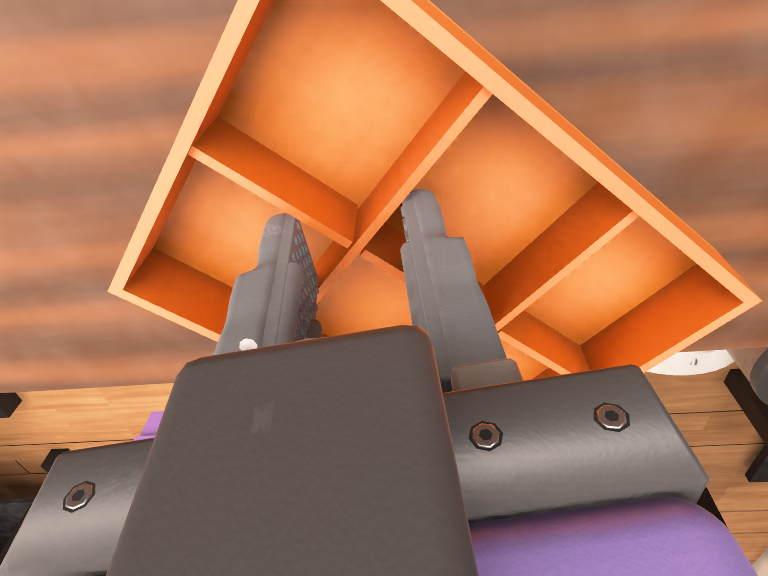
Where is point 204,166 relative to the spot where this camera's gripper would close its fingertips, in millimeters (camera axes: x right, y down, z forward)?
(-52, -25, 4)

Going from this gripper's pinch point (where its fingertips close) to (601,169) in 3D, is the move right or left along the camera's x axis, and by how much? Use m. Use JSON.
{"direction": "right", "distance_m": 0.069}

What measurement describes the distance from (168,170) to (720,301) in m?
0.186

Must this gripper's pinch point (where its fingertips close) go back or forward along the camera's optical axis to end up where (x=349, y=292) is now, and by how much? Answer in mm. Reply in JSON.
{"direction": "forward", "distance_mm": 38}

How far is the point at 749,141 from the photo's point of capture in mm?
226

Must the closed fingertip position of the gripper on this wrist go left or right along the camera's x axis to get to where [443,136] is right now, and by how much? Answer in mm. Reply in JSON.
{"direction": "right", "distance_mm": 25}

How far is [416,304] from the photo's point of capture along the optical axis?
0.107m

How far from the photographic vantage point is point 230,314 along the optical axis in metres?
0.114

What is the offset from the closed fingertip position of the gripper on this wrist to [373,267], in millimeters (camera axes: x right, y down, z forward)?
(5, 9, 29)

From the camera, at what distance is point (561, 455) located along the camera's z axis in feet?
0.209

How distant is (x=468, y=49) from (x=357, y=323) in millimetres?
122

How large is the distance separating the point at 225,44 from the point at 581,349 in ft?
0.586

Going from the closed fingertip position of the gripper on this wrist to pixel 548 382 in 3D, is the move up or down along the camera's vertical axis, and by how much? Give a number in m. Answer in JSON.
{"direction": "down", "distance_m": 0.031}

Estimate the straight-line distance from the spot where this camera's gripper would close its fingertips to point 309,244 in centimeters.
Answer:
3.0

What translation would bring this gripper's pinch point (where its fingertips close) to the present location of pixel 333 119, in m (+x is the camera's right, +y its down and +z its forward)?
(-0.007, -0.037, -0.007)

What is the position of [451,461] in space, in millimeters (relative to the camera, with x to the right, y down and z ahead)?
(6, 16, 44)

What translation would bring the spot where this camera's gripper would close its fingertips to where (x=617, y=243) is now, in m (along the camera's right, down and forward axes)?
(0.096, 0.000, 0.019)

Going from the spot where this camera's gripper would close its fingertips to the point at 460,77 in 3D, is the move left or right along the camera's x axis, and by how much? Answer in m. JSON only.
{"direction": "right", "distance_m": 0.032}

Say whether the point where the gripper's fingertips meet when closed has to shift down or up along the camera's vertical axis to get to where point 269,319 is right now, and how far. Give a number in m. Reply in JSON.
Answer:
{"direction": "down", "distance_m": 0.024}

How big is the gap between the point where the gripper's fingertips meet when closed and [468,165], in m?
0.045
